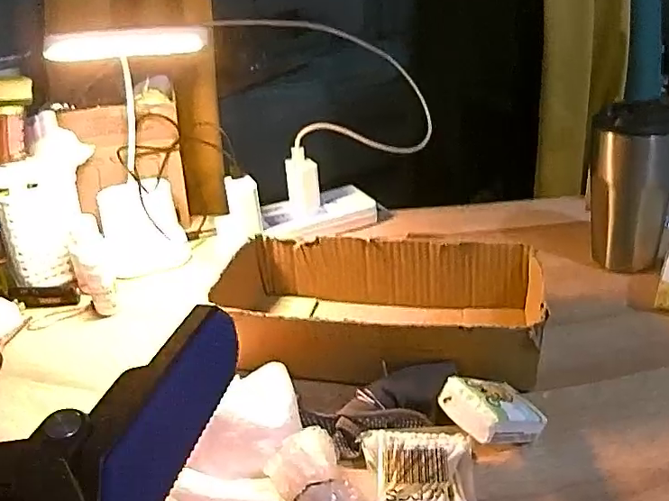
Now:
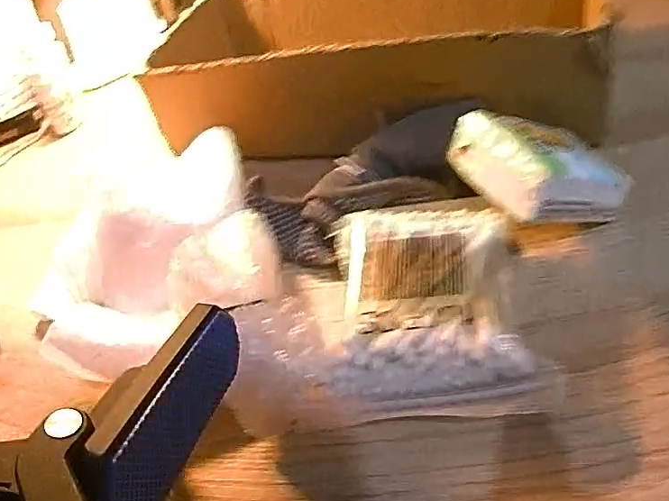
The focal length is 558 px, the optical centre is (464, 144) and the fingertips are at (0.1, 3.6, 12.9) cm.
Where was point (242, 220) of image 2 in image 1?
[315, 434]
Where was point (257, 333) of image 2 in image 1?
[332, 498]
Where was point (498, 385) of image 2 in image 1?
out of view
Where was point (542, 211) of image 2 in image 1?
[492, 438]
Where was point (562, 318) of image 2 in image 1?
[501, 497]
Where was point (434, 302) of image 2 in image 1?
[429, 486]
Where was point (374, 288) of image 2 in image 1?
[392, 476]
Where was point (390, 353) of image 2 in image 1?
out of view
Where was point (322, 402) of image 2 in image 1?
out of view
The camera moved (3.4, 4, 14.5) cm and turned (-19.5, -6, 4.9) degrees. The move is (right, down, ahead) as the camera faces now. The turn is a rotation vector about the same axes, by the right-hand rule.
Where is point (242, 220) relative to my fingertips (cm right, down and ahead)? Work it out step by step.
In image 1: (315, 434)
Lens distortion: noticeable, but triangulation still works here
With the camera's turn undone = (315, 434) rotated by (19.5, 6, -4.9) degrees = (403, 227)
Shift in x = 403 - 242 = 161 px
Pixels from centre = 403 - 464 = -61 px
Depth = (focal length * move right - pixels from centre * move ahead) / shift = (558 * 3.4 - (-61) * 14.5) / 161 = (1897.2 - (-884.5)) / 161 = 2781.7 / 161 = 17.3 cm
Right of the camera: about -7.4 cm
Down from the camera: about 2.5 cm
Offset = (right, down, depth) - fingertips = (-7.4, 2.5, 17.3) - (0.1, 3.6, 12.9) = (-7.5, -1.1, 4.4) cm
Is that point where the fingertips would close? no
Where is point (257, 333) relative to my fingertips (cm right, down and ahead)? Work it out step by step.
In image 1: (332, 498)
Lens distortion: noticeable, but triangulation still works here
With the camera's turn undone = (332, 498) rotated by (19.5, 6, -4.9) degrees = (425, 274)
Shift in x = 425 - 257 = 168 px
Pixels from centre = 425 - 464 = -39 px
Depth = (focal length * move right - pixels from centre * move ahead) / shift = (558 * 3.4 - (-39) * 14.5) / 168 = (1897.2 - (-565.5)) / 168 = 2462.7 / 168 = 14.7 cm
Right of the camera: about -6.0 cm
Down from the camera: about 5.5 cm
Offset = (right, down, depth) - fingertips = (-6.0, 5.5, 14.7) - (0.1, 3.6, 12.9) = (-6.1, 1.9, 1.8) cm
Is that point where the fingertips would close? no
